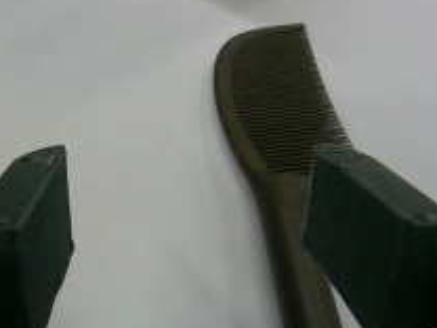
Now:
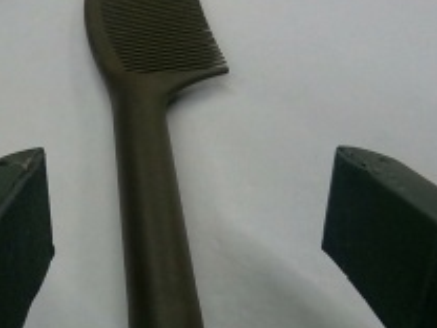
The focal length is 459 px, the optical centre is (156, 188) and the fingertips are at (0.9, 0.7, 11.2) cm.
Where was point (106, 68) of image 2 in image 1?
[244, 161]
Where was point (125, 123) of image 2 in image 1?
[273, 226]
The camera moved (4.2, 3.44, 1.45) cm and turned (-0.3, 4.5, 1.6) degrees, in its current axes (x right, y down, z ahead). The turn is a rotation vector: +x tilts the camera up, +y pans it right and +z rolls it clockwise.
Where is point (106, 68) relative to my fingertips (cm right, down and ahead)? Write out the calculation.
In image 1: (244, 161)
Lens distortion: small
Corrected for the turn = (244, 161) rotated by (0.3, -4.5, -1.6) degrees = (206, 157)
Parallax in x = 206 - 106 = 100 px
Pixels from centre = 206 - 156 = 50 px
Depth = (focal length × move right - pixels from centre × move ahead) / parallax = (459 × 4.2 - 50 × 1.45) / 100 = (1927.8 - 72.5) / 100 = 1855.3 / 100 = 18.6 cm
Right of the camera = (x - centre x) × depth / focal length = (106 - 156) × 18.6 / 459 = -2.0 cm
Down from the camera = (y - centre y) × depth / focal length = (68 - 188) × 18.6 / 459 = -4.9 cm
From the fingertips = (right, down, depth) - fingertips = (-2.0, -4.9, 18.6) - (0.9, 0.7, 11.2) = (-2.9, -5.6, 7.4) cm
If I closed now, would that point be between the fingertips? no
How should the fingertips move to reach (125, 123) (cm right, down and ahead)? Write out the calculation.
In image 1: (273, 226)
Lens distortion: small
Corrected for the turn = (273, 226) rotated by (0.3, -4.5, -1.6) degrees = (236, 220)
Parallax in x = 236 - 125 = 111 px
Pixels from centre = 236 - 156 = 80 px
Depth = (focal length × move right - pixels from centre × move ahead) / parallax = (459 × 4.2 - 80 × 1.45) / 111 = (1927.8 - 116) / 111 = 1811.8 / 111 = 16.3 cm
Right of the camera = (x - centre x) × depth / focal length = (125 - 156) × 16.3 / 459 = -1.1 cm
Down from the camera = (y - centre y) × depth / focal length = (123 - 188) × 16.3 / 459 = -2.3 cm
From the fingertips = (right, down, depth) - fingertips = (-1.1, -2.3, 16.3) - (0.9, 0.7, 11.2) = (-2.0, -3.0, 5.1) cm
If I closed now, would that point be between the fingertips? no
